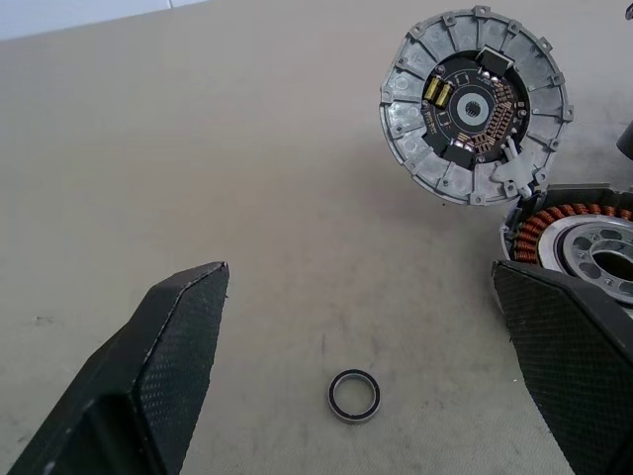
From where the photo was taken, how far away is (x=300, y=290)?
0.176 meters

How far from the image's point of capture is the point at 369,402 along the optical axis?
139 millimetres

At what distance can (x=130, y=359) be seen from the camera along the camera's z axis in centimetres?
6.2

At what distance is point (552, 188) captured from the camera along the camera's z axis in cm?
17.3

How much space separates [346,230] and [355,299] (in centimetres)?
4.3

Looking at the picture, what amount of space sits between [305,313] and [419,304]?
0.049m

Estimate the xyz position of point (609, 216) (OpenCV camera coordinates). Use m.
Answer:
(0.127, -0.011, 0.164)

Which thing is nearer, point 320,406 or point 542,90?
point 320,406

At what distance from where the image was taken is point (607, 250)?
0.503 ft

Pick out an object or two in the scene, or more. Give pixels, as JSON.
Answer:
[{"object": "small loose ring", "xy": [353, 395]}]

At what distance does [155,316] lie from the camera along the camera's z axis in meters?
0.070

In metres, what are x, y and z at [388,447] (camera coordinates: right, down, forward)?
(0.024, 0.070, 0.129)

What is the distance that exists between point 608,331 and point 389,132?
0.119 metres

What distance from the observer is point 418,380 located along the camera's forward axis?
0.472 feet

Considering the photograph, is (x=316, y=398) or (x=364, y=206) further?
(x=364, y=206)

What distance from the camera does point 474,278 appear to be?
0.174 m

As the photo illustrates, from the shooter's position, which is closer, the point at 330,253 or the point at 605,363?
the point at 605,363
